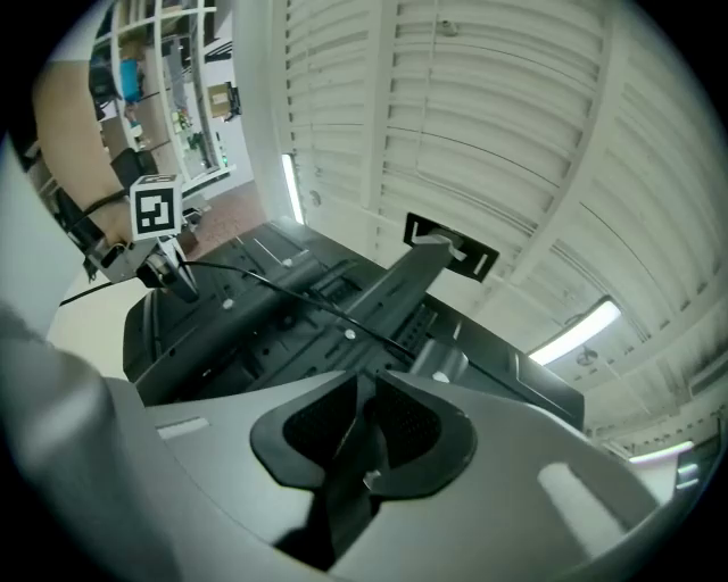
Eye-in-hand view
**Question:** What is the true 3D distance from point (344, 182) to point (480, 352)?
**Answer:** 2.11 m

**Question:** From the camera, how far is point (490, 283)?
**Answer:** 1.44 m

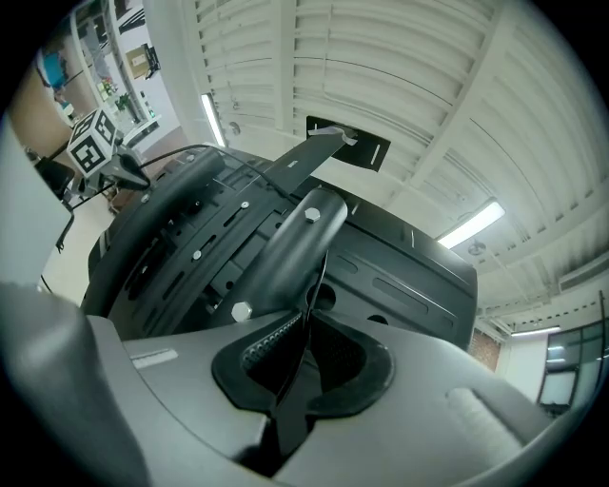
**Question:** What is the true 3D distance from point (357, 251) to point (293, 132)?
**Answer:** 1.87 m

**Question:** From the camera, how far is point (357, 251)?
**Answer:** 0.25 m

